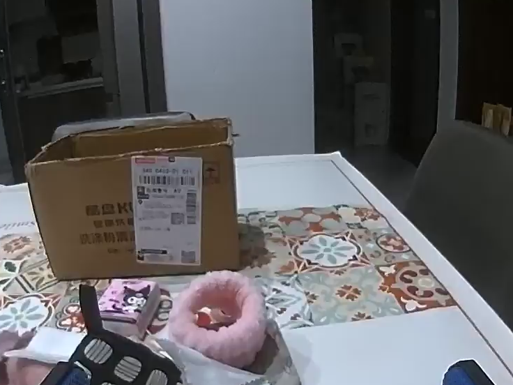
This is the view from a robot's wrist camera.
To push the cardboard box at 127,200 off the farther of the photo's left and right edges, which side of it do I poke, left or right?

left

Pulling the cardboard box at 127,200 to centre it in the picture: is the trailing edge its left or right side?

left

